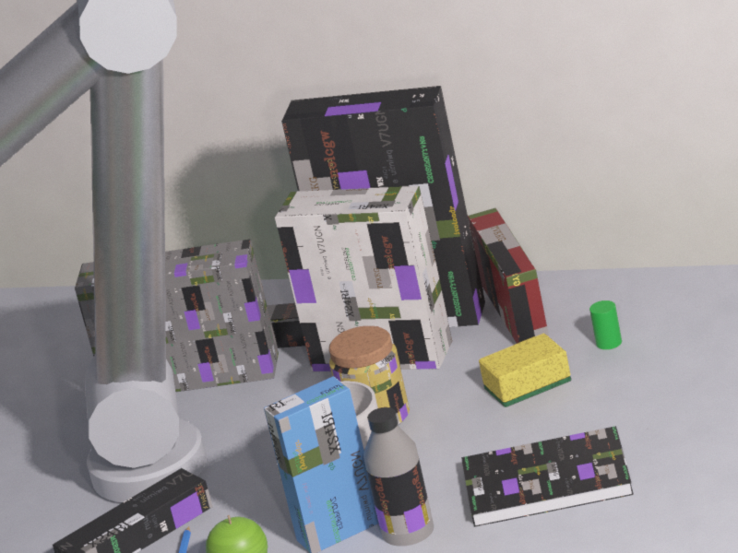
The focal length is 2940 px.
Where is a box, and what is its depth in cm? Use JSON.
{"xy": [322, 464], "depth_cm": 307.1}
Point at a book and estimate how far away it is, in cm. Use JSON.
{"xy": [546, 476], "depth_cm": 312.1}
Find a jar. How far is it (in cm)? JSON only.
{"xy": [371, 365], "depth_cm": 325.2}
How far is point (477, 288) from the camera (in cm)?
347.3
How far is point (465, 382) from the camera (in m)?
3.356
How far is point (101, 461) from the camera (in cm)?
329.2
